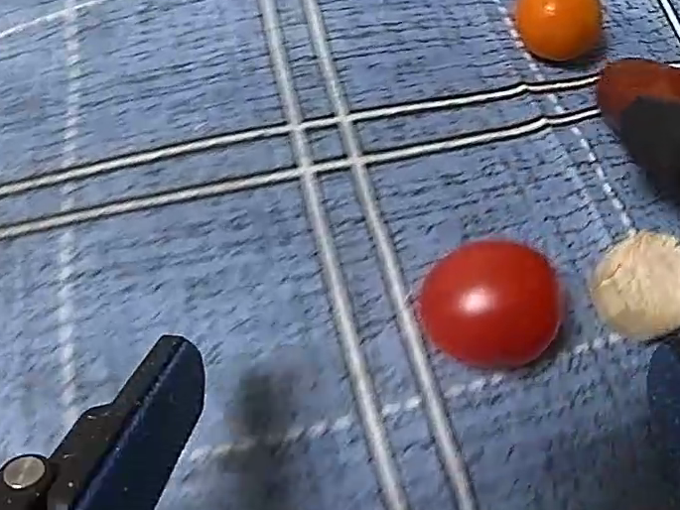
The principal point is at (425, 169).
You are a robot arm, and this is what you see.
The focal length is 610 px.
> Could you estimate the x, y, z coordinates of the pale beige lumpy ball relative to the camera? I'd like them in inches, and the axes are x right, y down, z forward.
(2.2, 1.1, 5.6)
